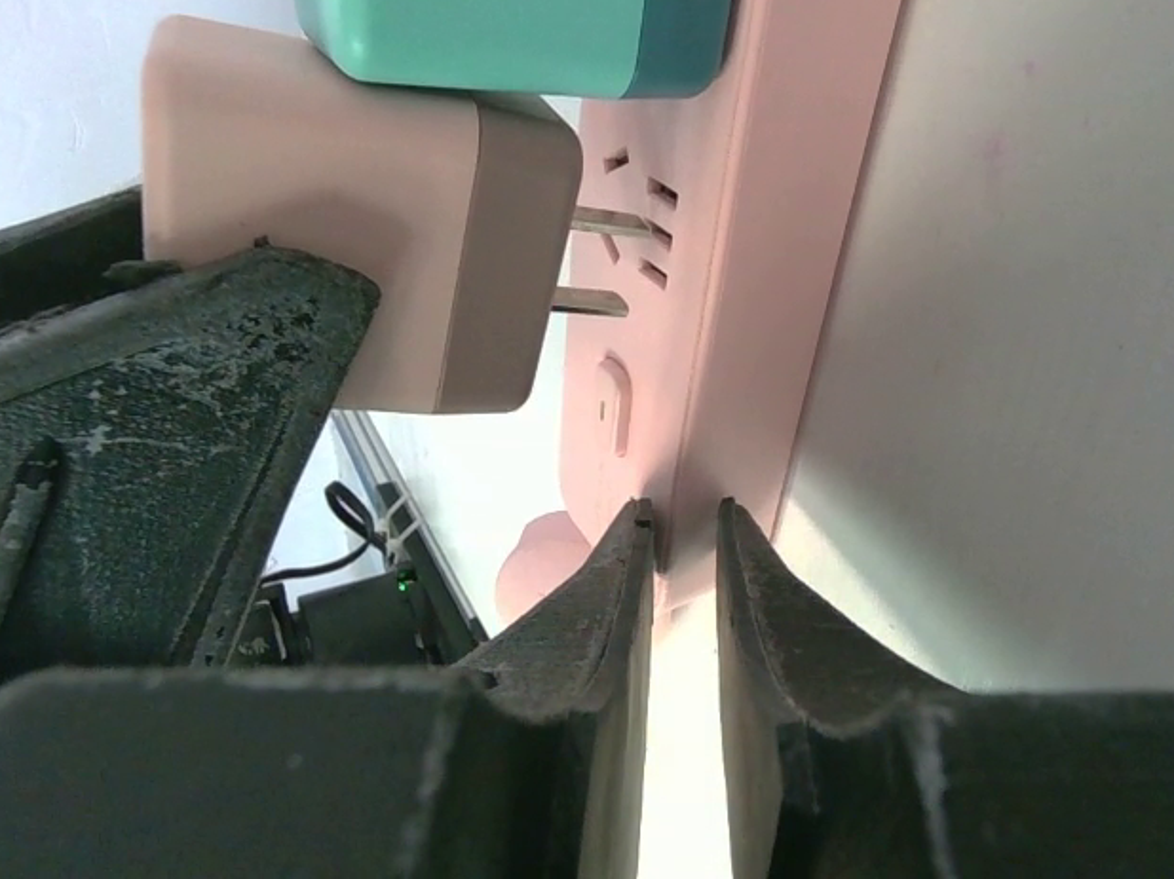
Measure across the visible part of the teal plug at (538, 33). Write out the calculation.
Physical size: about 4.9 cm
Edges: (306, 33), (726, 33)
Apparent size = 726 - 306 = 420 px
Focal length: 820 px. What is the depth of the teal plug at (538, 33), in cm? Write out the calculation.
Depth = focal length * physical size / apparent size = 820 * 4.9 / 420 = 9.6 cm
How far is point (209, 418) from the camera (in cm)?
9.0
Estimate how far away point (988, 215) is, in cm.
10.8
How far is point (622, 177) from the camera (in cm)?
13.8
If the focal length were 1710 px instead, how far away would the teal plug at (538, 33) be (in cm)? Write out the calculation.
Depth = focal length * physical size / apparent size = 1710 * 4.9 / 420 = 19.9 cm
